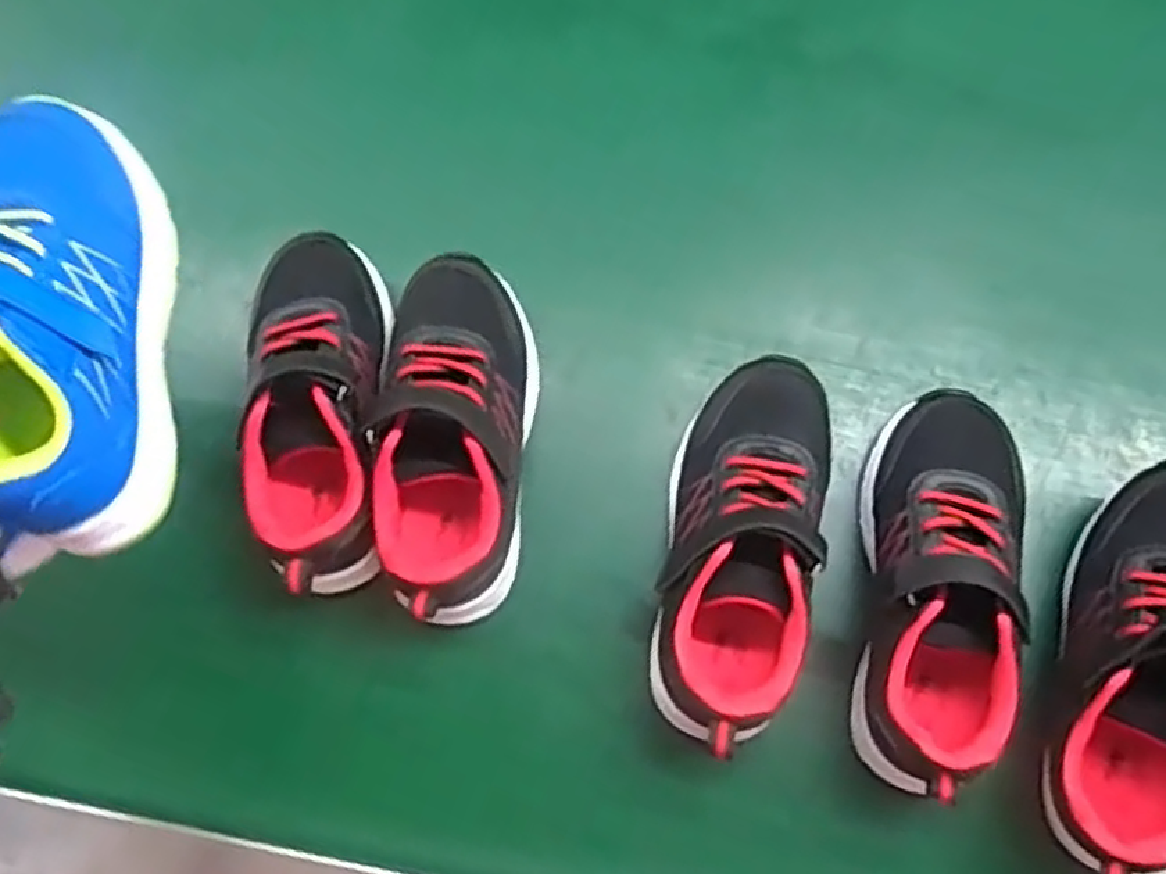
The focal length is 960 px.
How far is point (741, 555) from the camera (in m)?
0.45
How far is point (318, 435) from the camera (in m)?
0.47
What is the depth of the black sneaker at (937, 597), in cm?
47.3
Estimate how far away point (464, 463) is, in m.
0.47
